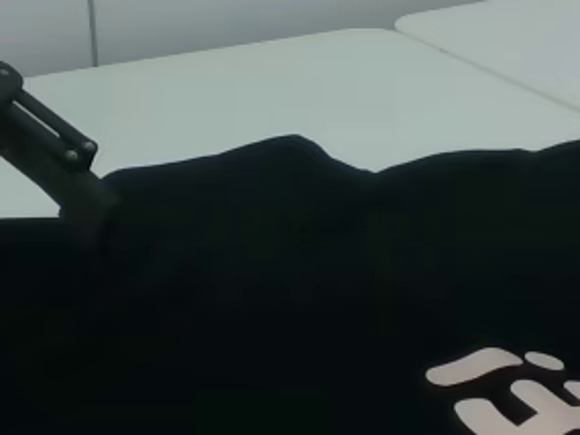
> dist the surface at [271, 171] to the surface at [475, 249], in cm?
Approximately 12 centimeters.
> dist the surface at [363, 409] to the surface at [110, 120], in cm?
Approximately 34 centimeters.
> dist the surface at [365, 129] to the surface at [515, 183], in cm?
Approximately 12 centimeters.
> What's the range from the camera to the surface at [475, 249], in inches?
Approximately 21 inches.
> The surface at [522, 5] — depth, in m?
Approximately 0.93 meters.
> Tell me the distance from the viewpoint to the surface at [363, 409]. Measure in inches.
Approximately 17 inches.
